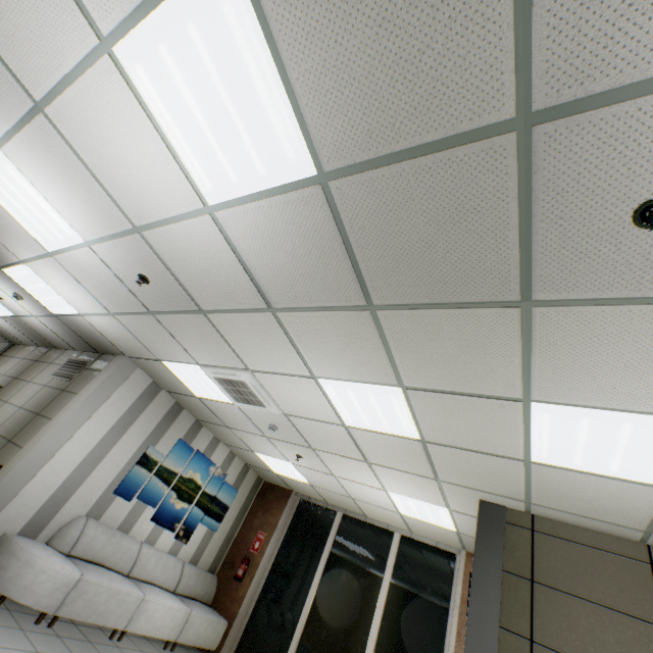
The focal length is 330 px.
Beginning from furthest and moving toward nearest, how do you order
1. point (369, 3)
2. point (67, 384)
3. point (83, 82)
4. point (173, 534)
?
point (173, 534) → point (67, 384) → point (83, 82) → point (369, 3)

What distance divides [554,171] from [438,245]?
622 mm

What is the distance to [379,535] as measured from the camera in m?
6.92

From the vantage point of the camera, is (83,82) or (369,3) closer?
(369,3)

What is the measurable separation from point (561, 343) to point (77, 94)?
3532mm

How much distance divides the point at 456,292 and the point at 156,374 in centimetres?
549

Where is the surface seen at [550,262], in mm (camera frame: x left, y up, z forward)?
(-1184, 337, 1726)

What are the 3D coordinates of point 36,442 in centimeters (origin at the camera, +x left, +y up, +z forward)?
(423, -169, 476)

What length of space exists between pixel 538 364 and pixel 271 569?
7.61 m

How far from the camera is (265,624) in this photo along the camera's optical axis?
21.4 feet

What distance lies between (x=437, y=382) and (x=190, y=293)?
2572mm

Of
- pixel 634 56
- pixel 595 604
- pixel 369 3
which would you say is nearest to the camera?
pixel 634 56

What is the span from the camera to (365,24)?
1.34 meters

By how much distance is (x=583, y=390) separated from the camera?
2.25 m

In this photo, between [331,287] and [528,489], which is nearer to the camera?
[331,287]

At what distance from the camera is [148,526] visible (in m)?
6.10

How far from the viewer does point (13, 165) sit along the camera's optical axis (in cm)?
302

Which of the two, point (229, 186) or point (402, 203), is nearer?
point (402, 203)

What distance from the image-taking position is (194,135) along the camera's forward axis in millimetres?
2027

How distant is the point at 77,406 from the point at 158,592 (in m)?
3.48

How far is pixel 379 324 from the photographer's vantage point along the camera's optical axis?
262 centimetres

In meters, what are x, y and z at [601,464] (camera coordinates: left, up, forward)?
(-2.31, -1.16, 2.74)

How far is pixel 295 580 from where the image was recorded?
6898mm
